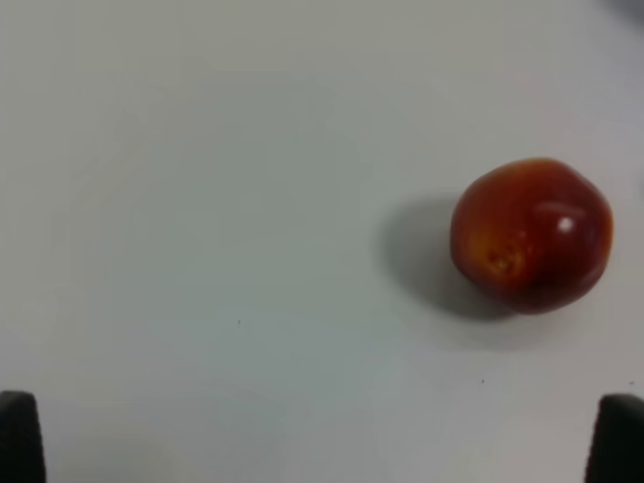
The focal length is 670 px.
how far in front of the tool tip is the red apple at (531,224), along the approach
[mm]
Roughly 189mm.
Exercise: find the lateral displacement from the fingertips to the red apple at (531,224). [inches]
Right: 4.1in.
